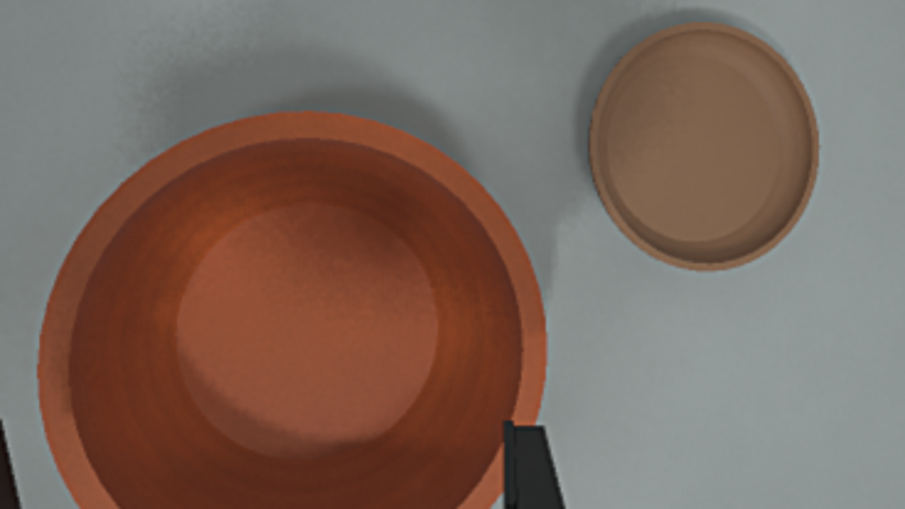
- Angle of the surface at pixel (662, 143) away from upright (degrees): 90°
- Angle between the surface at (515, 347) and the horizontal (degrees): 81°
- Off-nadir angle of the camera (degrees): 10°
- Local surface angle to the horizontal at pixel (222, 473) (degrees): 52°
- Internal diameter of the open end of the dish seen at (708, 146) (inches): 2 inches
